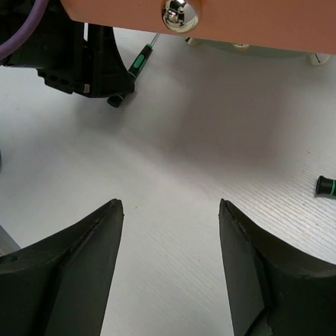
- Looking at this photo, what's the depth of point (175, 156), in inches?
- Estimated at 14.2 in.
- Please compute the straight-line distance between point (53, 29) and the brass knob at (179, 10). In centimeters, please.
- Looks like 16.7 cm.
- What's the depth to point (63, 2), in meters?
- Point (63, 2) sits about 0.212 m away.
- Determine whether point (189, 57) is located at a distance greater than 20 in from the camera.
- no
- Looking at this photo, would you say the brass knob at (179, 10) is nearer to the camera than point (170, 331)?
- yes
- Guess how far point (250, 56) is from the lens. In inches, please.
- Somewhere near 14.5 in.
